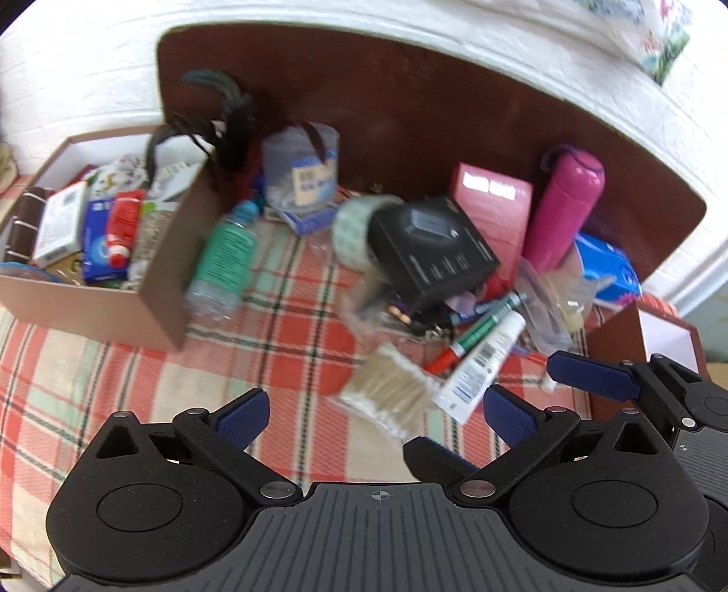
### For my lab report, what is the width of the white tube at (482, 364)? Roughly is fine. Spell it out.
four centimetres

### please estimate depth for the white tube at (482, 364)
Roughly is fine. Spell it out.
thirty-six centimetres

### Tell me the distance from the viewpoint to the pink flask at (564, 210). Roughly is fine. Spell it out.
thirty-six centimetres

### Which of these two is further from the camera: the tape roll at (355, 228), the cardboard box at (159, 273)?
the tape roll

